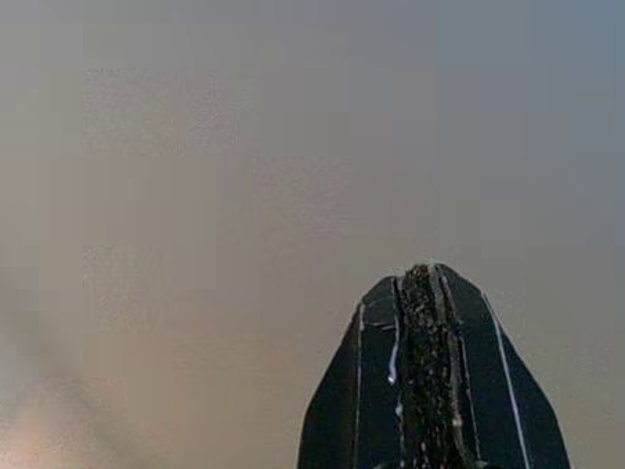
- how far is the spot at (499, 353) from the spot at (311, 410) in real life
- Somewhere around 2.8 centimetres.
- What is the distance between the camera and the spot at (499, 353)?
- Roughly 7.7 centimetres.
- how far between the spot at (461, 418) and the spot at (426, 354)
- approx 1.2 centimetres
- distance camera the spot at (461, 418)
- The depth is 6.9 centimetres.
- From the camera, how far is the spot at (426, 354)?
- Looks like 7.9 centimetres.
